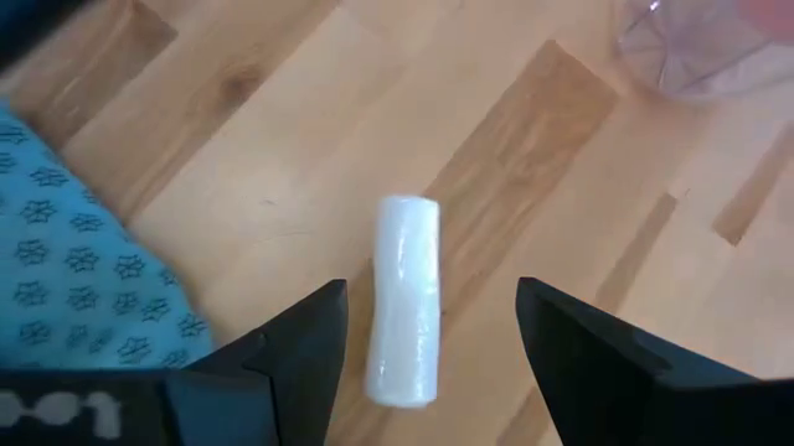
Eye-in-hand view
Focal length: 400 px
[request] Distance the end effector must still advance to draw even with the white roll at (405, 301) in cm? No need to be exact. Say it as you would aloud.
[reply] five centimetres
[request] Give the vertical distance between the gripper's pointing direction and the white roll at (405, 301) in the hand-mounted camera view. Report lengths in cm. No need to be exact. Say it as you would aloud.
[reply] three centimetres down
